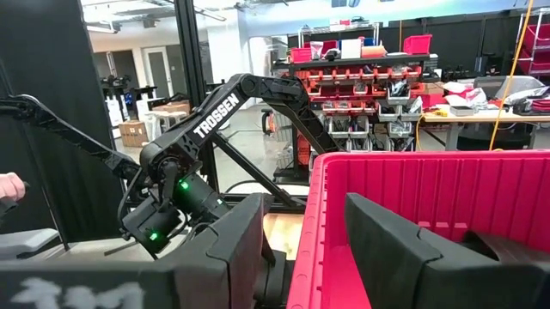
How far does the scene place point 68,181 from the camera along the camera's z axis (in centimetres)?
187.2

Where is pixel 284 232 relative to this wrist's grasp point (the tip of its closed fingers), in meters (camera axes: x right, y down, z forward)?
(0.008, 0.159, 0.537)

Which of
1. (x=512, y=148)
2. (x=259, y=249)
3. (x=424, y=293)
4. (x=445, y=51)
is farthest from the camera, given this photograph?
(x=445, y=51)

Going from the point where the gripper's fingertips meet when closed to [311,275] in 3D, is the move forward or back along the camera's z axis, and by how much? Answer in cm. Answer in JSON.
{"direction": "forward", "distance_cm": 11.9}

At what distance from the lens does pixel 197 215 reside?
440 millimetres

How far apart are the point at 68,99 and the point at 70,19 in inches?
18.50

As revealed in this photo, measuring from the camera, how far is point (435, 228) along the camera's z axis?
0.511 m

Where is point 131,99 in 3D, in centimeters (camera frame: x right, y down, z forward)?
(-250.4, -97.9, 476.9)

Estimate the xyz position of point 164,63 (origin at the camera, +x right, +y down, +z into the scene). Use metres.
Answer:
(-2.057, -1.694, 5.098)

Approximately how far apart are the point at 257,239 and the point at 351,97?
2.193m

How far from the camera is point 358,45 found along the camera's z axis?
205.0 centimetres

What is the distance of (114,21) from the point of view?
4.829 metres

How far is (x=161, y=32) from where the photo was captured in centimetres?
493.9

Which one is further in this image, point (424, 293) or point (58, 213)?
point (58, 213)

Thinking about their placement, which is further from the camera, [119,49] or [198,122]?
[119,49]

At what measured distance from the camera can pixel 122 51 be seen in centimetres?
497.9

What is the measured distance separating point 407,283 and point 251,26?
18.443 ft

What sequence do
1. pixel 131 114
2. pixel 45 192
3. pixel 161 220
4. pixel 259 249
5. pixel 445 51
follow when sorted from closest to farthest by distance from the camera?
pixel 259 249, pixel 161 220, pixel 45 192, pixel 445 51, pixel 131 114

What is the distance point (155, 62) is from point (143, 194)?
196.46 inches

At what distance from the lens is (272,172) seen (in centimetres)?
311.2

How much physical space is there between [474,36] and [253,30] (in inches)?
137.85

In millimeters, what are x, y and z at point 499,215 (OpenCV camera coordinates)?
(394, 105, 485)

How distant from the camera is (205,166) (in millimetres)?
724

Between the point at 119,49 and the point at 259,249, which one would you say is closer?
the point at 259,249

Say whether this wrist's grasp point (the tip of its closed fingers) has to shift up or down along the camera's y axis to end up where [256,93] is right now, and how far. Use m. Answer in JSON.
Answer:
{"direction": "up", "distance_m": 0.125}

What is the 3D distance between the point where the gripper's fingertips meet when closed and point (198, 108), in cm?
38.4

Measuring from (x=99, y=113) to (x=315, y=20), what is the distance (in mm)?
4175
